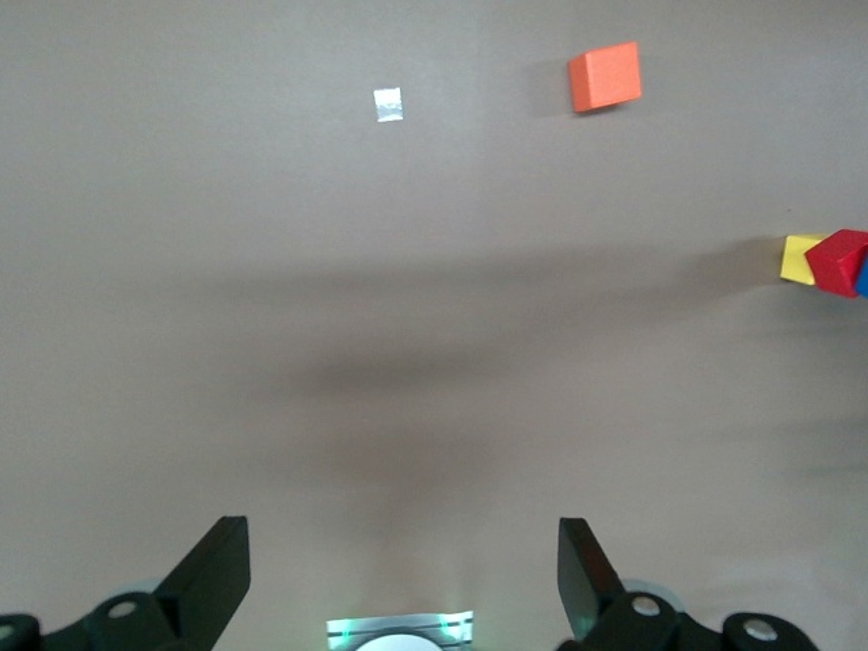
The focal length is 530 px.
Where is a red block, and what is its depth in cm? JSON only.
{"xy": [836, 261], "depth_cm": 52.3}
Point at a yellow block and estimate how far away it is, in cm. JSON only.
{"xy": [794, 267], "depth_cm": 59.7}
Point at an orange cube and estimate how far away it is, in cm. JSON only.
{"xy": [604, 73], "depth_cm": 48.5}
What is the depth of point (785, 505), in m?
0.720
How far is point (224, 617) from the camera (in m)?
0.133
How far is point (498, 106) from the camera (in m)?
0.529
